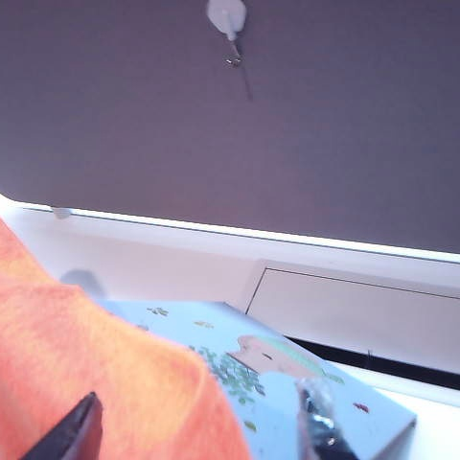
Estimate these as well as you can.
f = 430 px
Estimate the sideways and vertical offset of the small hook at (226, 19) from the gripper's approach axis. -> left: 10 mm and up: 43 mm
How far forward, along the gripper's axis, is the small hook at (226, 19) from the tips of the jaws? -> 306 mm
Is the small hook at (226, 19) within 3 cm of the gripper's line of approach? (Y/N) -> N
